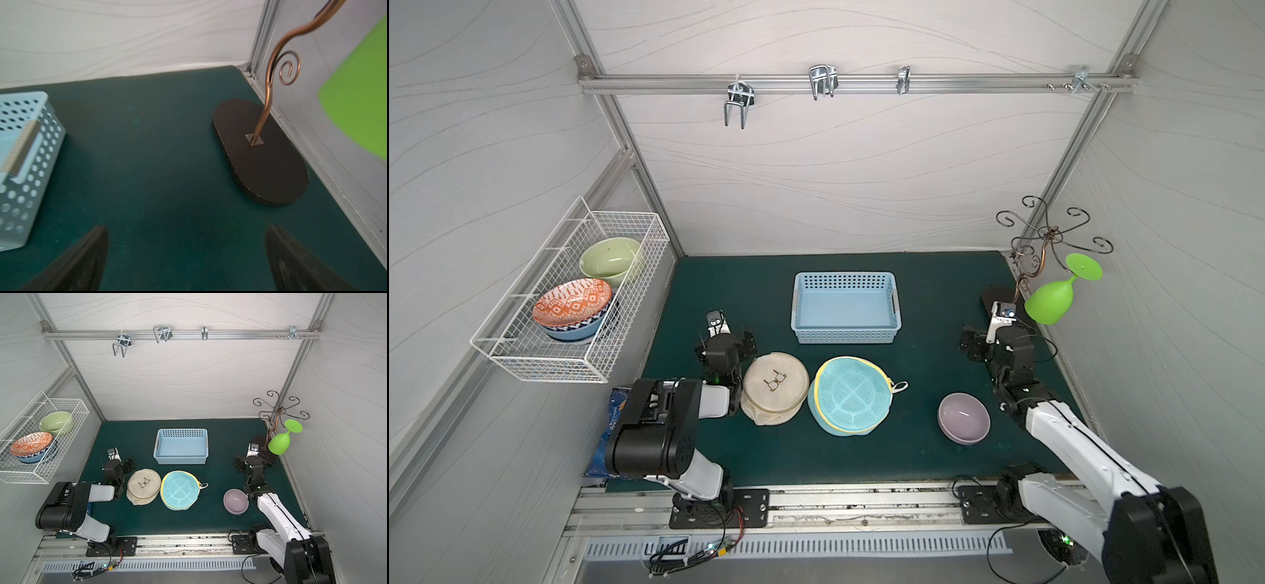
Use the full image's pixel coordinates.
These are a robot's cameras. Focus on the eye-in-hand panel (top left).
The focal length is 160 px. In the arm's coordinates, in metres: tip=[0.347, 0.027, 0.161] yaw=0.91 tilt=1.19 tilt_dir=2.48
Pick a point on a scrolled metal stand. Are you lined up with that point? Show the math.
Scrolled metal stand: at (260, 151)
Where the gripper would land, going straight down: (184, 268)
Gap right in the picture ≈ 0.140 m
Gap up in the picture ≈ 0.165 m
Picture right, in the arm's axes = (cos(yaw), sin(yaw)) = (cos(0.91), sin(0.91)) = (0.614, 0.790)
Picture up, in the arm's axes = (-sin(yaw), cos(yaw)) = (-0.790, 0.614)
Move = gap right × picture right + gap up × picture up = 0.140 × (0.614, 0.790) + 0.165 × (-0.790, 0.614) = (-0.044, 0.212) m
New position = tip + move = (0.347, 0.027) + (-0.044, 0.212) = (0.303, 0.239) m
Length of the move = √((-0.044)² + 0.212²) = 0.217 m
Lined up (within 0.02 m)? 0.217 ≥ 0.02, so no
